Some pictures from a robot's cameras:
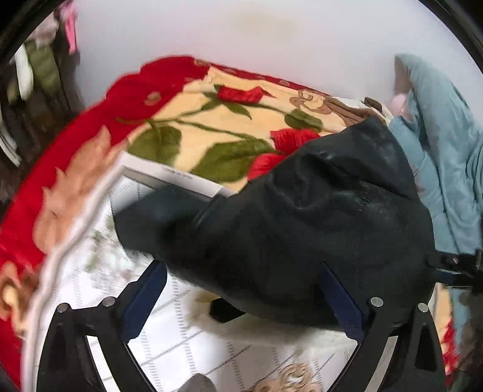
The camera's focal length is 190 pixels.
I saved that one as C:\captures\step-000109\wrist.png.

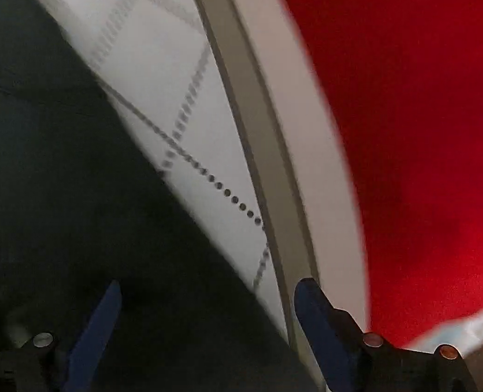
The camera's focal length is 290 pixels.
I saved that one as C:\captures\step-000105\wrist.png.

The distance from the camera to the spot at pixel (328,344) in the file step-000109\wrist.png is 21.2 centimeters.
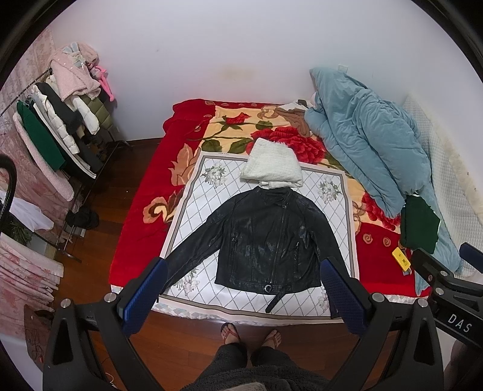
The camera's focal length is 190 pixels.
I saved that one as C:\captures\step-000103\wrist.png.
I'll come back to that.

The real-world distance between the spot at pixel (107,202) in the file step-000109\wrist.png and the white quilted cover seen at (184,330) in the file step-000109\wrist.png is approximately 27.0 centimeters.
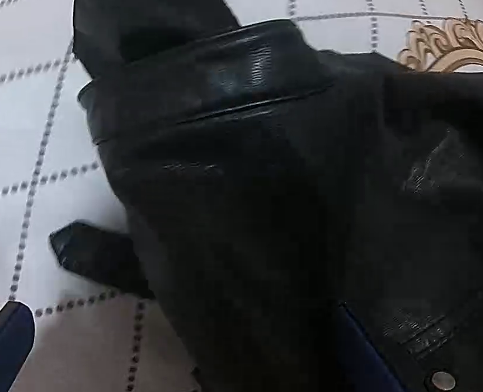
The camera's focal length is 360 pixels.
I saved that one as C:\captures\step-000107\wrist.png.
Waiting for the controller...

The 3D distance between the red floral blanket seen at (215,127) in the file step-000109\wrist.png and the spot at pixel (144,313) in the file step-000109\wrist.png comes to 46.5 centimeters.
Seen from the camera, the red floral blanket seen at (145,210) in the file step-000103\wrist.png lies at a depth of 85.2 centimeters.
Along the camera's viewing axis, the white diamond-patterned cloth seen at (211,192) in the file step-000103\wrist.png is 92.0 centimeters out.
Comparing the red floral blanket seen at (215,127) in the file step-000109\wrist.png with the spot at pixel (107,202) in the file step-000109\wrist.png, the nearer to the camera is the spot at pixel (107,202) in the file step-000109\wrist.png.
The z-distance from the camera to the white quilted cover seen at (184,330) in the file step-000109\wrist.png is 20.7 centimeters.
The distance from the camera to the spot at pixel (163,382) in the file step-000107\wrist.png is 12.8 centimeters.
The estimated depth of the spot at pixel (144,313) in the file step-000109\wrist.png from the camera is 7.4 centimeters.
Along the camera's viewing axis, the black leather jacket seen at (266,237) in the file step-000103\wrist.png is 78.4 centimeters out.
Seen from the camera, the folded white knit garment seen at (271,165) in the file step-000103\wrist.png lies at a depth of 90.2 centimeters.
